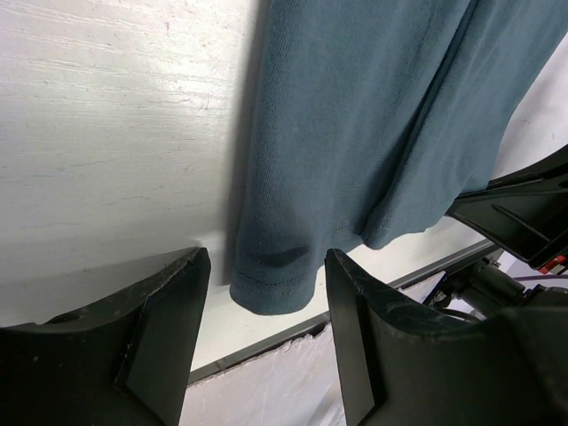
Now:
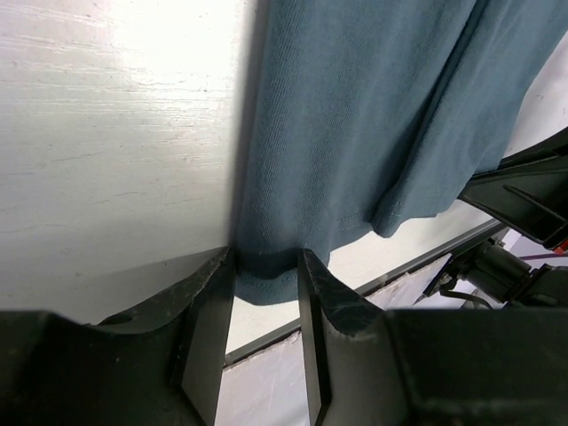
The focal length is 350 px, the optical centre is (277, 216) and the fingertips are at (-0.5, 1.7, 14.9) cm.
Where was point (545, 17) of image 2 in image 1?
[524, 49]
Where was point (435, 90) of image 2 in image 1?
[418, 114]
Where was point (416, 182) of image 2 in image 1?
[403, 197]
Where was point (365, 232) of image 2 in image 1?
[355, 244]
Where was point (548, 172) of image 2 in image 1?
[533, 194]
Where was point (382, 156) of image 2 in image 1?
[371, 173]
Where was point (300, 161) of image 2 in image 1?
[293, 175]
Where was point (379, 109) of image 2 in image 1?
[366, 129]
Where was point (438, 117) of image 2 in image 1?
[422, 138]
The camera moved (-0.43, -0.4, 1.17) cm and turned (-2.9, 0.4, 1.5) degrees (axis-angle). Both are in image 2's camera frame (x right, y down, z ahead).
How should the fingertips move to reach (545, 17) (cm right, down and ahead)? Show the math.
In image 1: (524, 49)
Lens distortion: small
Without the rotation = (524, 49) rotated by (2.9, -0.4, -1.5) degrees = (522, 21)
Shift in x = 522 - 545 = -23 px
Pixels from centre = 522 - 277 = 245 px
Depth = (focal length * move right - pixels from centre * move ahead) / shift = (350 * (-0.43) - 245 * 1.17) / (-23) = (-150.5 - 286.65) / (-23) = -437.15 / (-23) = 19.0 cm
Right of the camera ≈ 14.7 cm
Down from the camera ≈ -10.9 cm
Offset = (right, down, depth) - fingertips = (14.7, -10.9, 19.0) - (-0.5, 1.7, 14.9) = (15.2, -12.6, 4.1) cm
Between the fingers? no
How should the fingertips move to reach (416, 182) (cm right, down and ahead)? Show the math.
In image 1: (403, 197)
Lens distortion: small
Without the rotation = (403, 197) rotated by (2.9, -0.4, -1.5) degrees = (400, 176)
Shift in x = 400 - 416 = -16 px
Pixels from centre = 400 - 277 = 123 px
Depth = (focal length * move right - pixels from centre * move ahead) / shift = (350 * (-0.43) - 123 * 1.17) / (-16) = (-150.5 - 143.91) / (-16) = -294.41 / (-16) = 18.4 cm
Right of the camera = (x - centre x) * depth / focal length = (416 - 277) * 18.4 / 350 = 7.3 cm
Down from the camera = (y - centre y) * depth / focal length = (182 - 216) * 18.4 / 350 = -1.8 cm
Offset = (right, down, depth) - fingertips = (7.3, -1.8, 18.4) - (-0.5, 1.7, 14.9) = (7.8, -3.5, 3.5) cm
Between the fingers? no
